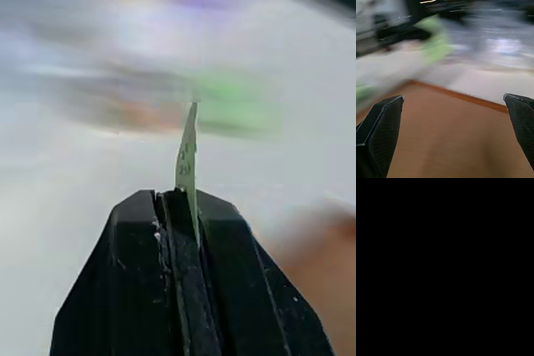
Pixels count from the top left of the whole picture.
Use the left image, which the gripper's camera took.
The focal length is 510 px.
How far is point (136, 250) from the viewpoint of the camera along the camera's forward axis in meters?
0.069

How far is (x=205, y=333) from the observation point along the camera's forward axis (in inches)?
2.43

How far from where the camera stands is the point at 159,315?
6.1cm

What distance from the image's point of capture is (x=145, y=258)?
0.222 feet

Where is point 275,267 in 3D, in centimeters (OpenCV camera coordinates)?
(1.3, 1.2, 7.3)

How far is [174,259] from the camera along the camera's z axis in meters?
0.070

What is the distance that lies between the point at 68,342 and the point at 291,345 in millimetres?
27

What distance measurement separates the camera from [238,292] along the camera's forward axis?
0.066m

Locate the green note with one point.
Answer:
(187, 152)

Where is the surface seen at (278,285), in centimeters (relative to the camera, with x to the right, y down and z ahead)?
(1.3, 1.4, 7.0)

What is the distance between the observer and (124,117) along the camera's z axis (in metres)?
0.391

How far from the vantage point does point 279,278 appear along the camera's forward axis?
0.071 metres
